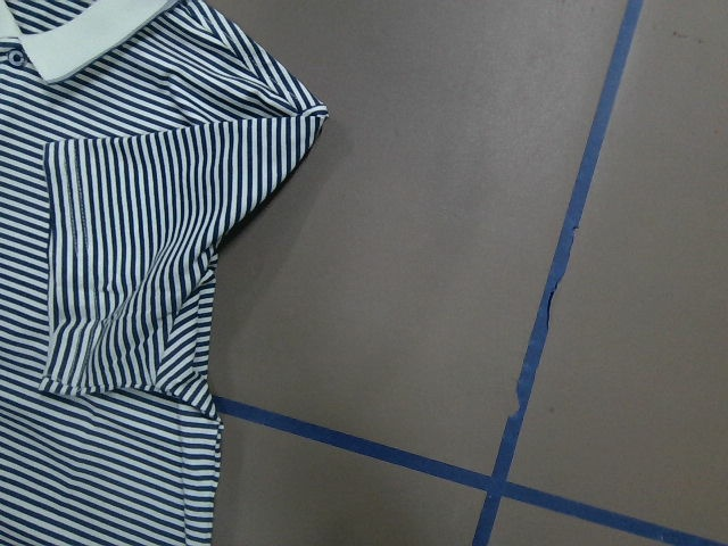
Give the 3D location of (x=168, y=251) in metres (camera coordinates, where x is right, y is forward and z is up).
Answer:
(-0.123, 0.329, 0.012)

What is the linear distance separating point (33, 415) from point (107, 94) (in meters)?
0.21

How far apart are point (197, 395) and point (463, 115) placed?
0.820ft

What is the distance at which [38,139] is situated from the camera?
347mm

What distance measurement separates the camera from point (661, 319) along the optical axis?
13.57 inches

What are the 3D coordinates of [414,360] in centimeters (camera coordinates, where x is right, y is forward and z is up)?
(3.2, 34.2, -5.8)

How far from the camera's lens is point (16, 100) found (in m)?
0.34

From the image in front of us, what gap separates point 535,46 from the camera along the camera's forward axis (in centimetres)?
35.4

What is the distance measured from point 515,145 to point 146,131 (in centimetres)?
24.6

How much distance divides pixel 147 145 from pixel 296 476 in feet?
0.78

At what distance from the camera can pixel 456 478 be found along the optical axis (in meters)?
0.34

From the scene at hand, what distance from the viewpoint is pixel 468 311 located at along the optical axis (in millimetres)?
344

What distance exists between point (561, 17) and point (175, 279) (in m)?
0.31

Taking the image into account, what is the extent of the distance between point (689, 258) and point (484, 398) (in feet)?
0.54

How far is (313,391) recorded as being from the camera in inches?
13.42

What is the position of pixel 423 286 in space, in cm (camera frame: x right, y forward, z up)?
(3.8, 34.5, -1.0)

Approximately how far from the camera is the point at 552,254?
34.6 centimetres

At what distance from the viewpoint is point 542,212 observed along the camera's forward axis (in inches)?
13.69
